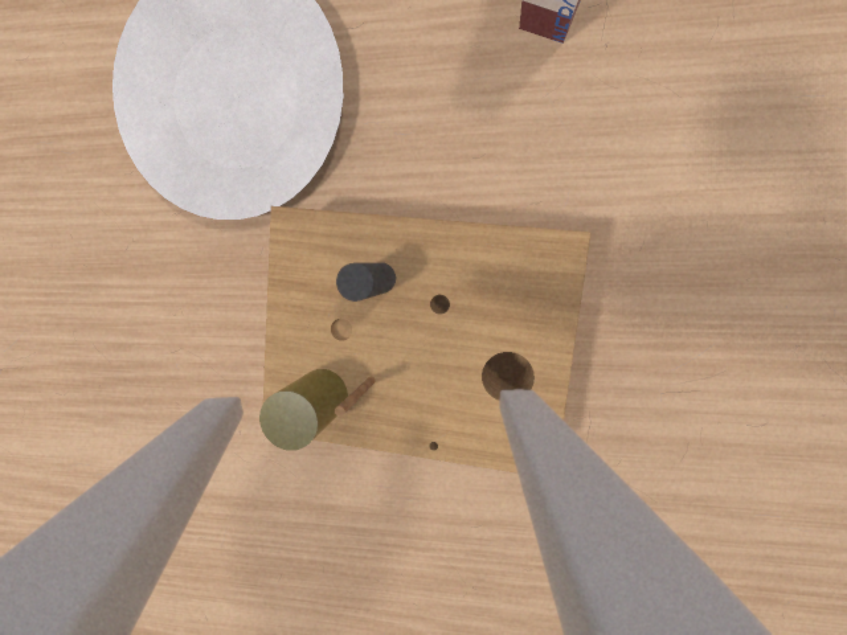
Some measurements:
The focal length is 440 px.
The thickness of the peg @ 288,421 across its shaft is 2.6 cm.
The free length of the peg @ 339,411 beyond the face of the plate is 4.6 cm.
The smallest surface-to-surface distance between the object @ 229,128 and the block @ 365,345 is 1.0 cm.
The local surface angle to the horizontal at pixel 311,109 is 21°.
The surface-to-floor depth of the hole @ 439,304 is 1.7 cm.
